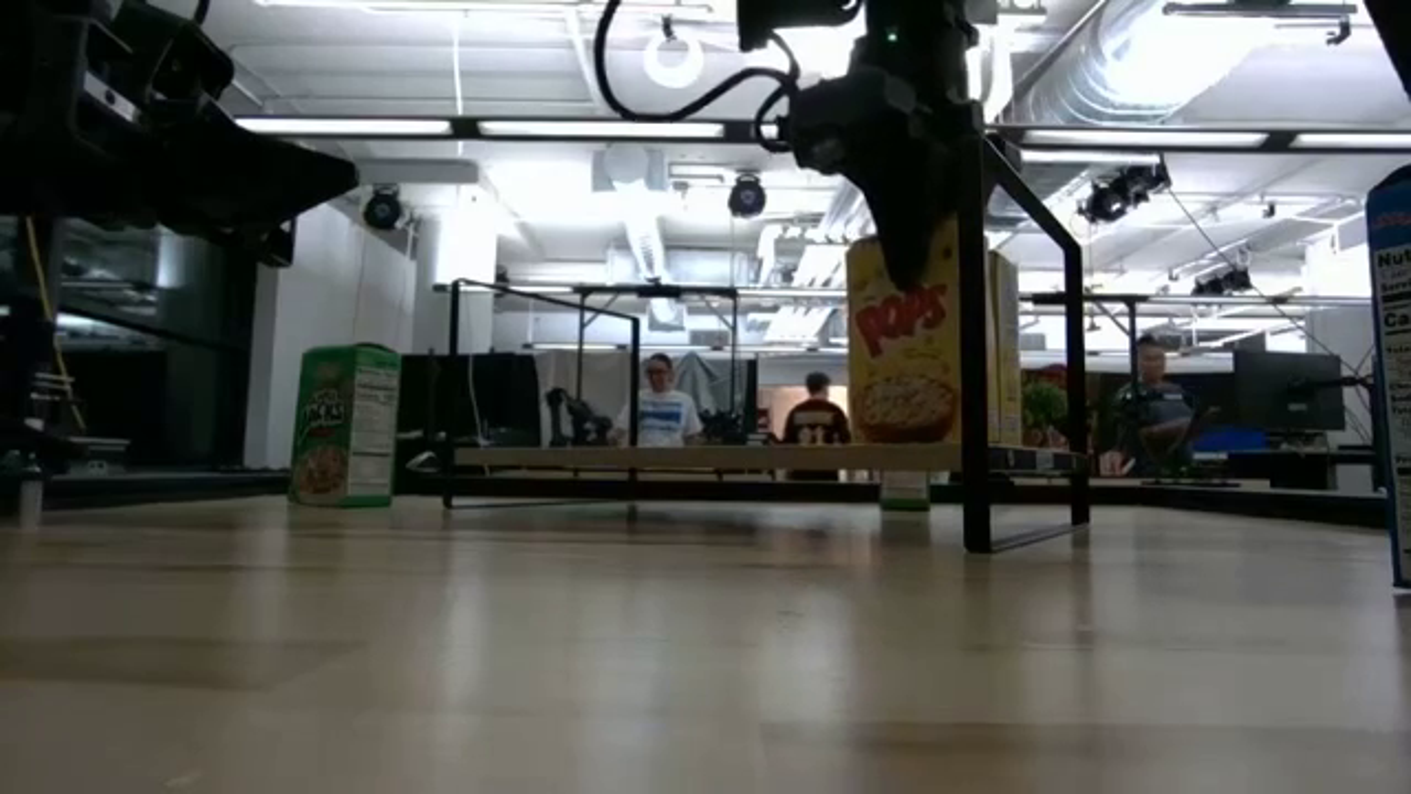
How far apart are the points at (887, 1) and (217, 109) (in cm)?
35.9
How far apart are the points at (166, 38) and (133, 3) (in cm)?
2.7
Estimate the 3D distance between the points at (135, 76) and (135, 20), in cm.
3.0
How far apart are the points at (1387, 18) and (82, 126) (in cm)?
65.8
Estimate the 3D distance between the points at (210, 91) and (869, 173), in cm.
38.0
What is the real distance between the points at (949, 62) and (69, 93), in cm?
41.0
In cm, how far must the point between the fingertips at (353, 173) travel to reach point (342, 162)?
0.8
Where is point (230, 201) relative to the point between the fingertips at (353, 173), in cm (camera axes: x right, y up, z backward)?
-5.3, -2.2, 2.2
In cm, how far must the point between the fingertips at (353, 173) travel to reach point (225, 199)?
6.3
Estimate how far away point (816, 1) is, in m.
0.405
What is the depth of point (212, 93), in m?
0.416
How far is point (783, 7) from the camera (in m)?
0.408
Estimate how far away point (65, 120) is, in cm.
29.5
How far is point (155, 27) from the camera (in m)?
0.372
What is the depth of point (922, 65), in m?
0.391
